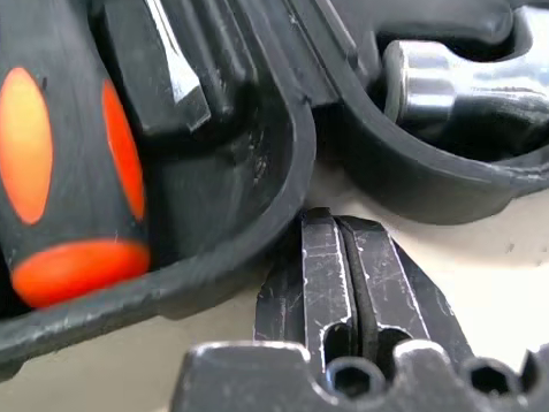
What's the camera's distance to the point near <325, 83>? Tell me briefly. Somewhere near 9.8 centimeters.
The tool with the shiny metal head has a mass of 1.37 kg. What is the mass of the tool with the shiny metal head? 1.37 kg
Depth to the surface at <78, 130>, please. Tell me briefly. Roughly 9.3 centimeters from the viewpoint.
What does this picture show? It shows a close-up of a black plastic tool case holding a black and orange handle and a shiny metal tool head, with dark gripper jaws at the bottom.
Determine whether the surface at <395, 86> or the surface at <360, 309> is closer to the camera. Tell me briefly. Should be the surface at <360, 309>.
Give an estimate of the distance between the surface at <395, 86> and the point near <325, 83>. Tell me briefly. They're about 2.0 centimeters apart.
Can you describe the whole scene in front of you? A black moulded tool case lies on a pale surface, with a black and orange handle in its left part and a shiny metal tool head in its right part. A dark, scratched gripper reaches in from the bottom of the view.
